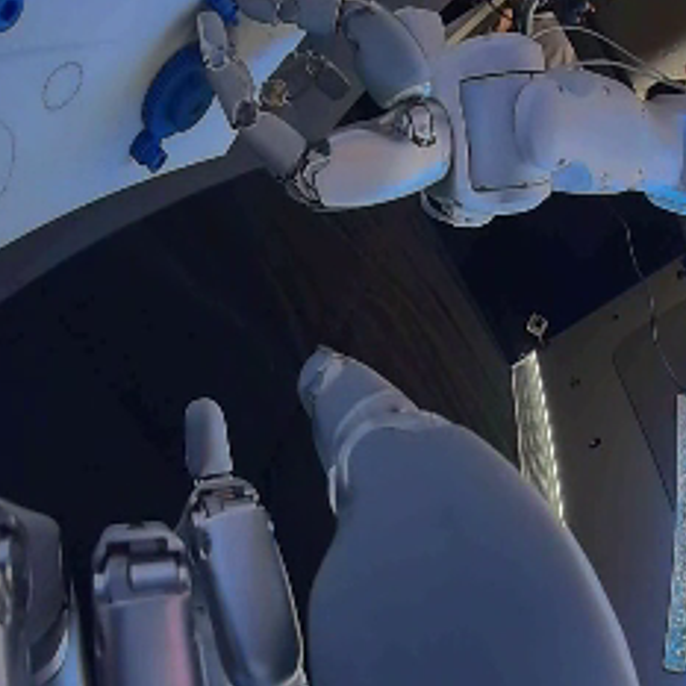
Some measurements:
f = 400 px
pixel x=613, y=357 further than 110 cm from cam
yes
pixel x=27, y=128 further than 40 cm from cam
no
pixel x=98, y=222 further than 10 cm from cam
yes
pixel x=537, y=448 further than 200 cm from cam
yes
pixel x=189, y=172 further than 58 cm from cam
no
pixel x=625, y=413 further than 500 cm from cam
no
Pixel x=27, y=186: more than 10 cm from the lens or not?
yes
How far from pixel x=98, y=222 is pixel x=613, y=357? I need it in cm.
319.8 cm
